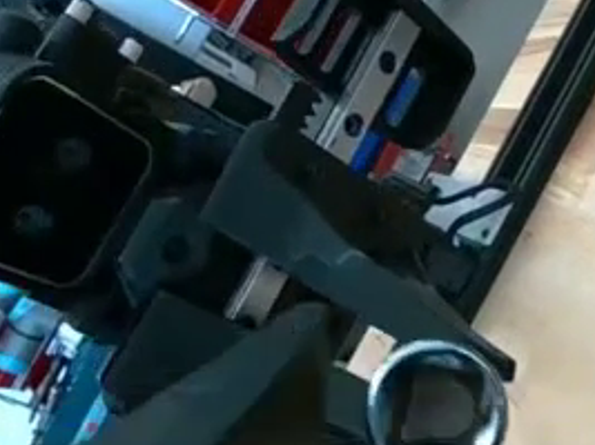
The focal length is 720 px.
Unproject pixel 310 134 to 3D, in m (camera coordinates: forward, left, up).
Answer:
(0.197, -0.004, 0.024)

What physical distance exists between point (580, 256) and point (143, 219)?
408mm

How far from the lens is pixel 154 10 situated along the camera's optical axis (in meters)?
3.609

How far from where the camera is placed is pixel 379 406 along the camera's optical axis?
126 mm

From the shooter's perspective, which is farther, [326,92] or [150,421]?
[326,92]

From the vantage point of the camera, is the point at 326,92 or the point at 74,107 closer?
the point at 74,107

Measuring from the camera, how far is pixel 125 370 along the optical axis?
0.167m

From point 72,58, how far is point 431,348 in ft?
0.358

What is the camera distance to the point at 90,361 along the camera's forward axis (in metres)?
2.488

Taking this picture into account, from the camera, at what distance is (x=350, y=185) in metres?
0.179

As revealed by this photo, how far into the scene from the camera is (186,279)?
0.186 m

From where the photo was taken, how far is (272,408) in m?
0.076

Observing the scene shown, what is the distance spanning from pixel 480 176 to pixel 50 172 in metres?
0.588

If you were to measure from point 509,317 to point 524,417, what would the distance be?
0.314ft

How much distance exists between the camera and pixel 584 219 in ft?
1.734

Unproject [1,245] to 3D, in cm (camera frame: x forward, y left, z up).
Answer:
(17.8, 6.8, -0.5)

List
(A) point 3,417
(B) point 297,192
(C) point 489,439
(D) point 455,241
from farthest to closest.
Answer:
(A) point 3,417 > (D) point 455,241 > (B) point 297,192 > (C) point 489,439

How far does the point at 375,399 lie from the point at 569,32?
0.615m

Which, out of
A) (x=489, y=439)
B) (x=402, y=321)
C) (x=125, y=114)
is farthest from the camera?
(x=125, y=114)

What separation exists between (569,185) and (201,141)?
1.462 ft

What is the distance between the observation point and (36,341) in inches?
101.70

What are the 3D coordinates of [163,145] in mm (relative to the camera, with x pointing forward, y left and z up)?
(196, 34, 20)

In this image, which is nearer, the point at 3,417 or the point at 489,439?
the point at 489,439
